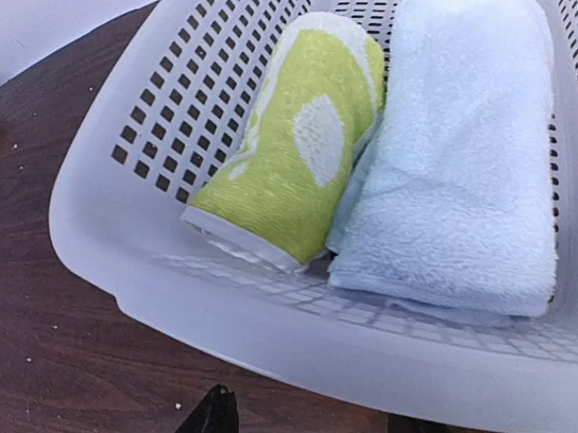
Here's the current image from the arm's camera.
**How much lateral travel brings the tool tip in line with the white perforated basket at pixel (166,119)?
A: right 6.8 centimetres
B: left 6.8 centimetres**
B

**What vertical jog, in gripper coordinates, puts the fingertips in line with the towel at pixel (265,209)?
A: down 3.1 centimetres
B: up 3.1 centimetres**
B

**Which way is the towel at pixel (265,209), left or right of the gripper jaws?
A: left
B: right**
A

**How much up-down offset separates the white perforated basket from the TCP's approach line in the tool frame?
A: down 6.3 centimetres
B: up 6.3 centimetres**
B

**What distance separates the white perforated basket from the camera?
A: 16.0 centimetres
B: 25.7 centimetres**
A

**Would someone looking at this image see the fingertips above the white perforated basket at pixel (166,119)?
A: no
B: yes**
A

